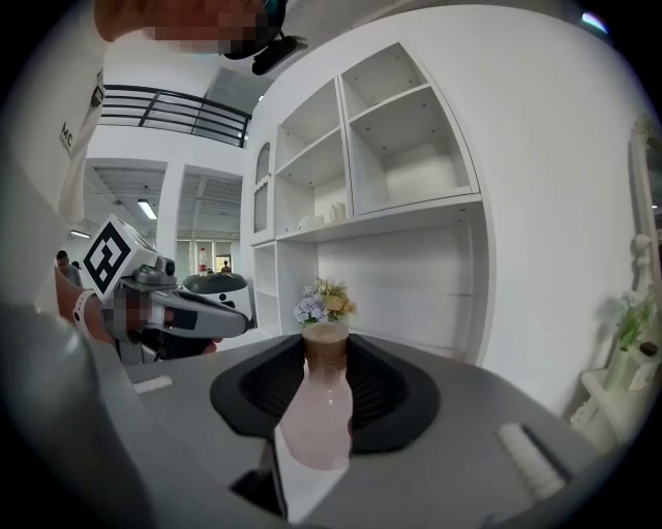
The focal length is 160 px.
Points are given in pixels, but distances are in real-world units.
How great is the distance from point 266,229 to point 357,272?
40.5 cm

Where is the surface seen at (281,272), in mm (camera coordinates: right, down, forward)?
(-194, 35, 594)

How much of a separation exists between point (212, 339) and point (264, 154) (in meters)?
0.81

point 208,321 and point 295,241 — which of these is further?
point 295,241

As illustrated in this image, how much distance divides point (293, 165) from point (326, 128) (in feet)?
0.96

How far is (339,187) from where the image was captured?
619 millimetres

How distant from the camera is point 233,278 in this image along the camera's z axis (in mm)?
956

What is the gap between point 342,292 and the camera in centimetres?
64.0

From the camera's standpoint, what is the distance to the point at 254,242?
0.69 m

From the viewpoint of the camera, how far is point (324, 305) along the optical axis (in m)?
0.57

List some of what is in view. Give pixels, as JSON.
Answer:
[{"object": "small bottle", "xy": [314, 429]}]

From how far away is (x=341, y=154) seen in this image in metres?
0.47

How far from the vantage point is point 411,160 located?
425mm

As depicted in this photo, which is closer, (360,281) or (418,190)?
(418,190)

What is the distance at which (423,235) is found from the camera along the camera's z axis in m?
0.43

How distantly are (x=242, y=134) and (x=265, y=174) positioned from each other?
156.6cm

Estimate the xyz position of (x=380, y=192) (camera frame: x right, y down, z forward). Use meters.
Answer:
(0.147, -0.215, 0.439)

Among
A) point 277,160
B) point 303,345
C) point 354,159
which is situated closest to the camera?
point 303,345
